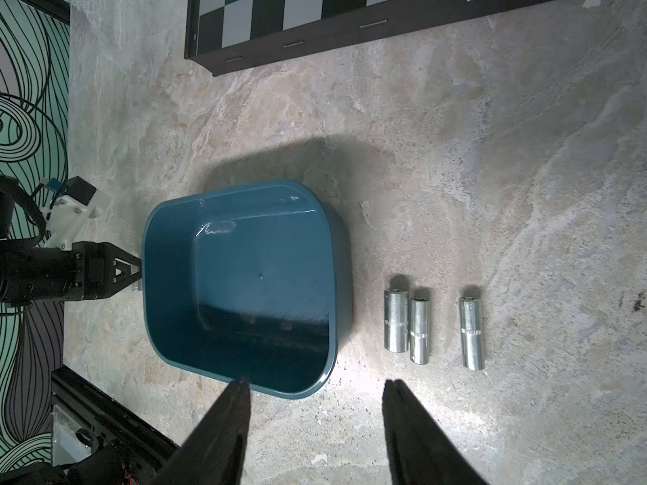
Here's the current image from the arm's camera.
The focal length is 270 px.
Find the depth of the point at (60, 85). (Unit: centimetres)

54.0 centimetres

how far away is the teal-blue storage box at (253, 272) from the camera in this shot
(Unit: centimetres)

30.2 centimetres

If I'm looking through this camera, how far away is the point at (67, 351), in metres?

0.538 metres

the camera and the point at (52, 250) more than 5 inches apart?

yes

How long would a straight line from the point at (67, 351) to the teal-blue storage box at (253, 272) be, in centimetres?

53.8 centimetres

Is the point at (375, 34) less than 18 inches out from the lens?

yes

